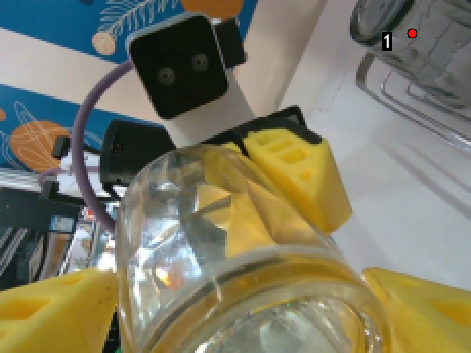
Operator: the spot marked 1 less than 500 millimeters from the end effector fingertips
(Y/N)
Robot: Y
